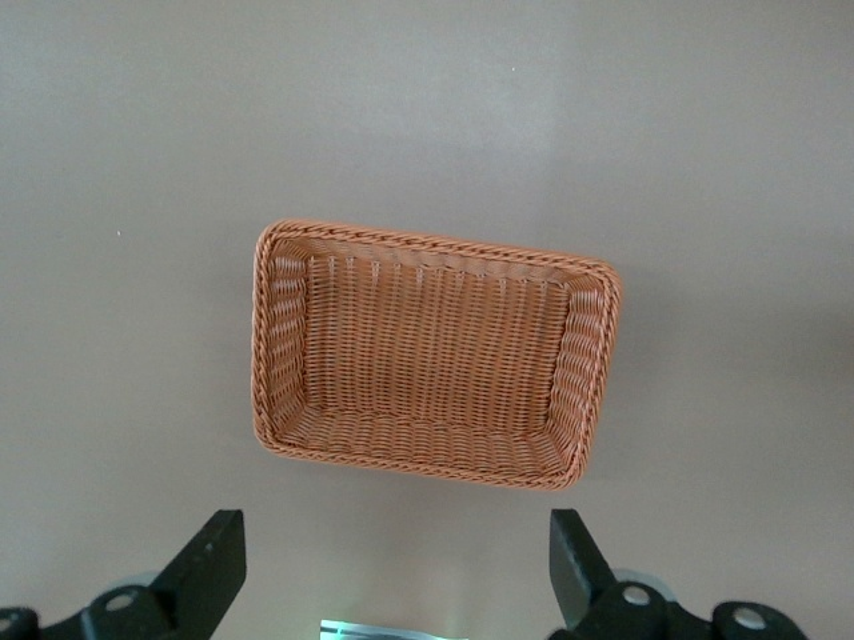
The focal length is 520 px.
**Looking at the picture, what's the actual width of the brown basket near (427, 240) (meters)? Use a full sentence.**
The breadth of the brown basket near (427, 240) is about 0.240 m.

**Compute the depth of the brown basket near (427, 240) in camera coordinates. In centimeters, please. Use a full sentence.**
From the lens, the brown basket near (427, 240) is about 47.1 cm away.

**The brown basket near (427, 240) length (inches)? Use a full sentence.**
In the real world, the longest dimension of the brown basket near (427, 240) is about 13.5 in.

